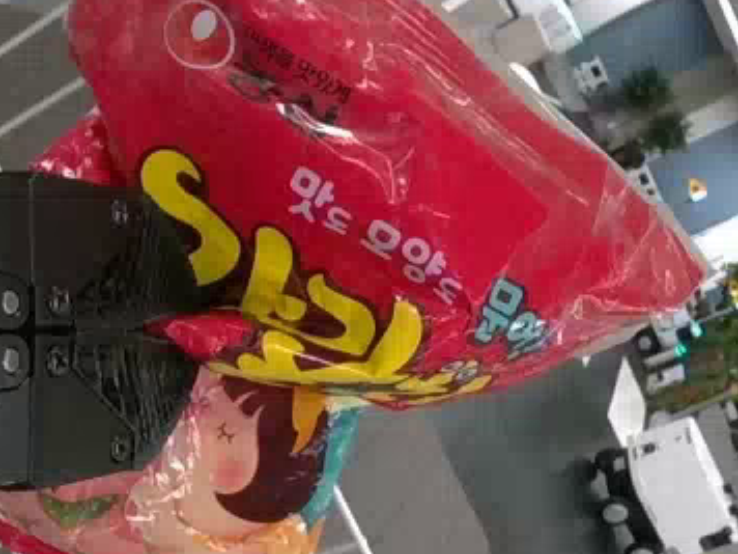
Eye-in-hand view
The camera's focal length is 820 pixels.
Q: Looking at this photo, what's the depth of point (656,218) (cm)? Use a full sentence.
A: From where the picture was taken, point (656,218) is about 21.4 centimeters away.
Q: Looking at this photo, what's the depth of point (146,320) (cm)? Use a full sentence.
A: From where the picture was taken, point (146,320) is about 18.0 centimeters away.
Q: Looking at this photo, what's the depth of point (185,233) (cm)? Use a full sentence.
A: From where the picture was taken, point (185,233) is about 19.1 centimeters away.
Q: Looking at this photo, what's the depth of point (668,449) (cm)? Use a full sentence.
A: From where the picture was taken, point (668,449) is about 429.1 centimeters away.
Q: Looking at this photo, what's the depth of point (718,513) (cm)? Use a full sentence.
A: From where the picture was taken, point (718,513) is about 422.3 centimeters away.
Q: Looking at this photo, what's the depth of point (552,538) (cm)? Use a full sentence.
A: From where the picture was taken, point (552,538) is about 379.0 centimeters away.
